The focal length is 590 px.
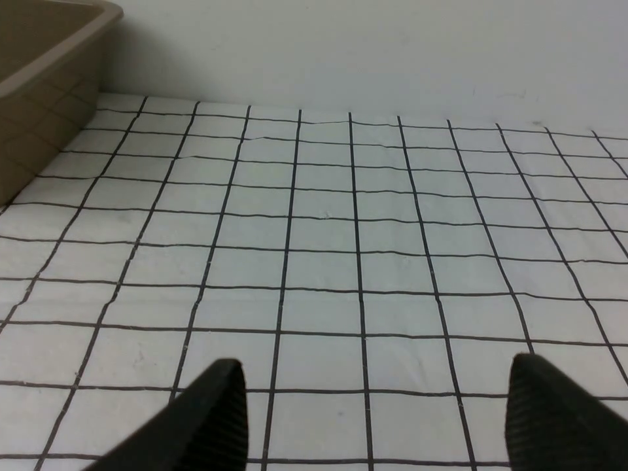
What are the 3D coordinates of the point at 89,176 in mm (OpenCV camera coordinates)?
(-167, -43, 459)

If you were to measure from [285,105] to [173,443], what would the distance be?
51.9 centimetres

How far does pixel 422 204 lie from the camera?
0.448 metres

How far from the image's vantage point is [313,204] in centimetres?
44.2

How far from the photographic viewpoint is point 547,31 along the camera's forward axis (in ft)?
1.715

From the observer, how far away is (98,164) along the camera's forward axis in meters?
0.475

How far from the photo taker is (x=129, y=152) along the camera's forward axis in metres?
0.493

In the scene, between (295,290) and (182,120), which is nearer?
(295,290)

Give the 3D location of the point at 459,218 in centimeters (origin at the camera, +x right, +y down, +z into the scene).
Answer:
(10.8, -1.2, 43.2)

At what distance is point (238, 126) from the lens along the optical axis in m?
0.542

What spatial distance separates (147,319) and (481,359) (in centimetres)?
18.6

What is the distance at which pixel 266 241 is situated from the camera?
1.320ft

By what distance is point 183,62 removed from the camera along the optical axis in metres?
0.564

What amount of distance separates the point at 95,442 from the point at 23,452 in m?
0.029

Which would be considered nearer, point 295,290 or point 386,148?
point 295,290

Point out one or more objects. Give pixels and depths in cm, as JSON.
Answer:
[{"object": "box", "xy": [0, 131], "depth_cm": 38.7}]

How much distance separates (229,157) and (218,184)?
0.044m
